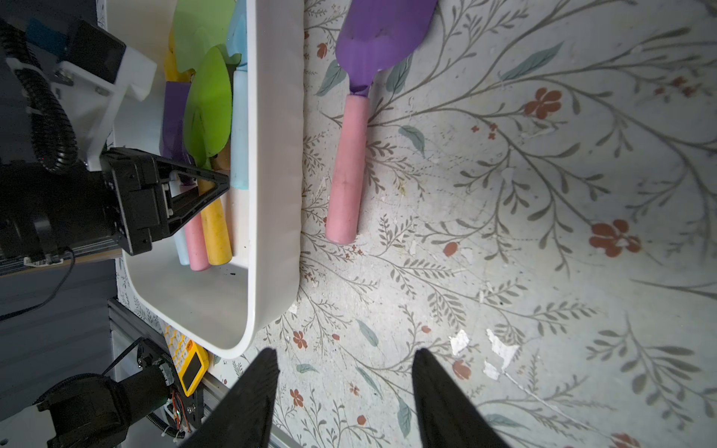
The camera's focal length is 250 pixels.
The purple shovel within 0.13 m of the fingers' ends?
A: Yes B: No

B

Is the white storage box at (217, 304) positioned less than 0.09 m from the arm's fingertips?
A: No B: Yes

A

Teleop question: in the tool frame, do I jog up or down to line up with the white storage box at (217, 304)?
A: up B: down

B

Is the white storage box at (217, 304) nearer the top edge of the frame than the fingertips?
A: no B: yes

B

